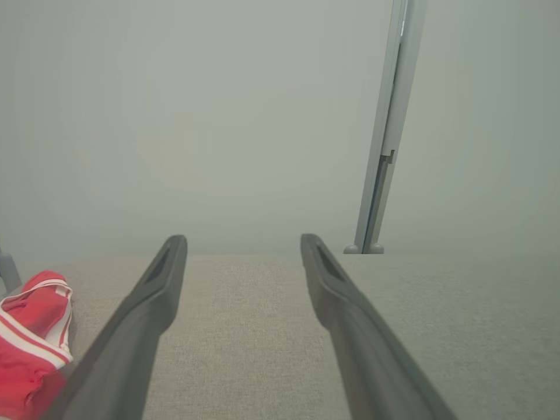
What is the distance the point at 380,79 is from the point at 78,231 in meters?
0.833

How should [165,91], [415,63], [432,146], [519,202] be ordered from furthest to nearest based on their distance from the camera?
1. [519,202]
2. [432,146]
3. [415,63]
4. [165,91]

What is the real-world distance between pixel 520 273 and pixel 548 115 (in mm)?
530

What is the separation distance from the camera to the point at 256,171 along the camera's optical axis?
71.7 cm

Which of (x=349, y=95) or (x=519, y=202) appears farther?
(x=519, y=202)

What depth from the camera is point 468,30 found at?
67.4 cm

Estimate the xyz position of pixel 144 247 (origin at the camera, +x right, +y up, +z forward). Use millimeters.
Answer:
(-366, -101, 736)

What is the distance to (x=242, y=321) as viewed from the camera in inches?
12.69

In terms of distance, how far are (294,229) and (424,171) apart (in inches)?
14.44

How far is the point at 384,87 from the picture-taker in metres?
0.698

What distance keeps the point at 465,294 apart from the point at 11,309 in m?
0.531

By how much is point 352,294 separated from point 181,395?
0.759 feet

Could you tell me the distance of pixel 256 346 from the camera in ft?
0.941

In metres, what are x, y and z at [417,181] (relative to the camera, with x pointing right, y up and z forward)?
(0.357, 0.075, 0.792)

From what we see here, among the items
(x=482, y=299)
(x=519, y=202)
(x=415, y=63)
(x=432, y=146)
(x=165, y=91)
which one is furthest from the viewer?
(x=519, y=202)

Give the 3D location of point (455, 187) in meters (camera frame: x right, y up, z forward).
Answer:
(0.462, 0.059, 0.808)

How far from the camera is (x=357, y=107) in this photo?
702mm

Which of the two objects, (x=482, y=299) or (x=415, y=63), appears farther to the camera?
(x=415, y=63)

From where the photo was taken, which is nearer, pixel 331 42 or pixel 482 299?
pixel 482 299

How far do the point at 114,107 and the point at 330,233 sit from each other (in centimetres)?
62.0

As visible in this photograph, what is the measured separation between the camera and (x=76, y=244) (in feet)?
2.304

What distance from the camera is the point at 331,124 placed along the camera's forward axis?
0.707 meters

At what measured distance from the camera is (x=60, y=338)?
9.53 inches
